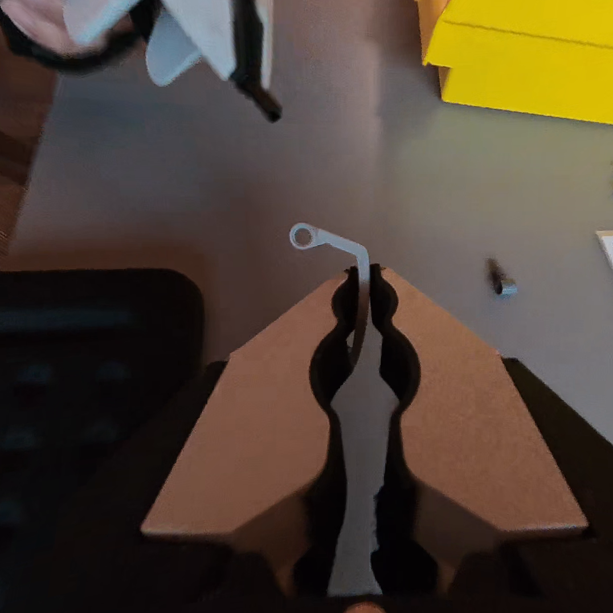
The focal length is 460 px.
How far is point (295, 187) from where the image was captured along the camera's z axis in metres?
0.236

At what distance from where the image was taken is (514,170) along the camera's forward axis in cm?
24.7

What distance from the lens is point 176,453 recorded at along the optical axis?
7.9 cm

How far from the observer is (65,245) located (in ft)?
0.708

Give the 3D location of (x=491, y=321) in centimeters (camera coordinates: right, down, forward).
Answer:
(8.8, 0.7, 20.3)

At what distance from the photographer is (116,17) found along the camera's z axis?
0.158m

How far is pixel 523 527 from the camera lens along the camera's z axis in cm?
6.0

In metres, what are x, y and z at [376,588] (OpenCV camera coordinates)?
(0.026, 0.097, 0.155)

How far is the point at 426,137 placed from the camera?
0.840 ft

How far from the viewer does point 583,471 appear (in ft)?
0.217

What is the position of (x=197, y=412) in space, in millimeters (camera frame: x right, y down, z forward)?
(-19, 19, 87)

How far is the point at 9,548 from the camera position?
144mm
